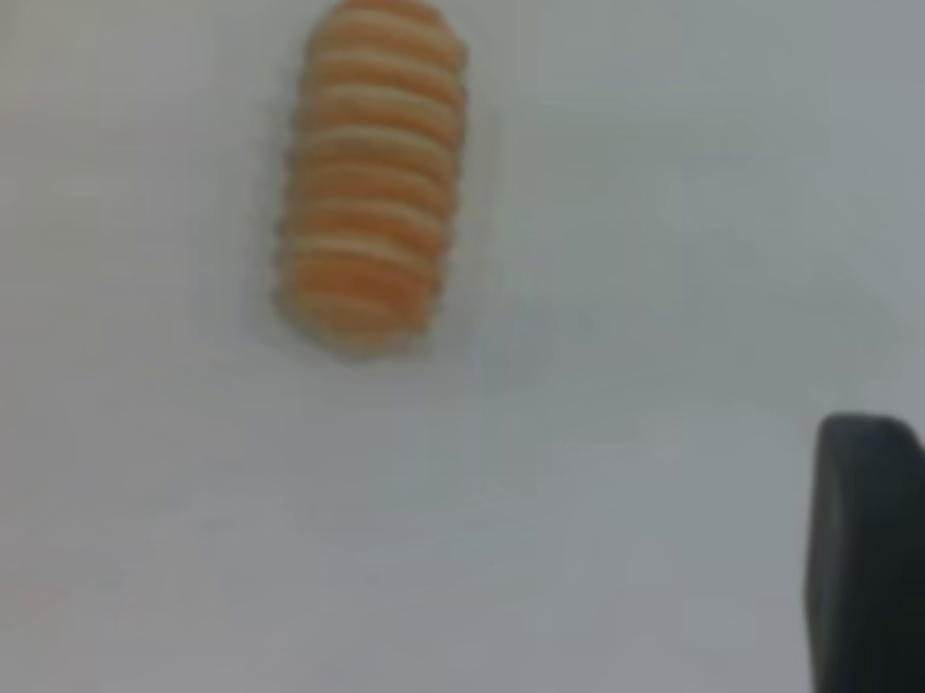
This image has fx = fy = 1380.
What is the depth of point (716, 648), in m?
0.456
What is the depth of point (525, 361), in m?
0.503
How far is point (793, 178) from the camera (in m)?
0.562
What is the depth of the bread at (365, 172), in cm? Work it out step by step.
Physical span ~ 6.1 cm
Endpoints: (290, 163), (457, 184)
Apparent span = sqrt((457 - 290)**2 + (184 - 163)**2) = 168 px
Distance = focal length * physical span / apparent span = 1380 * 6.1 / 168 = 50.1 cm
